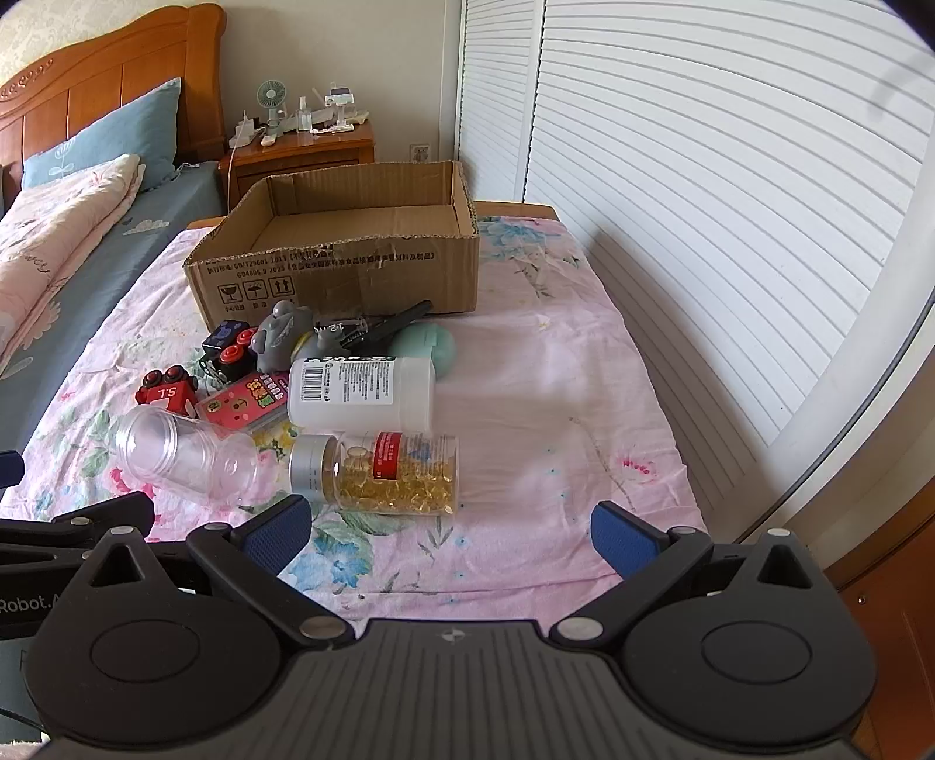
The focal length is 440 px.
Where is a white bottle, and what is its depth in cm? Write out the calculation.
Location: (362, 397)
Edge pixels: (360, 358), (362, 436)
Span in pixels = sqrt((362 - 360)^2 + (436 - 358)^2) = 78 px
Physical span ≈ 4.4 cm
Distance = focal length * physical span / span in pixels = 440 * 4.4 / 78 = 24.8 cm
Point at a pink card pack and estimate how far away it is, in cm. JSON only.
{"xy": [248, 403], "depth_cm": 29.0}
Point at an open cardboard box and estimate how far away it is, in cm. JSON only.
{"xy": [344, 275], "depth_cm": 33.2}
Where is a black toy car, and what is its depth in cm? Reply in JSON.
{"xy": [225, 350], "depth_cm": 30.1}
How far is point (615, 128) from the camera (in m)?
0.50
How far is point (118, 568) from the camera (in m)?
0.07
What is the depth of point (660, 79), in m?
0.38
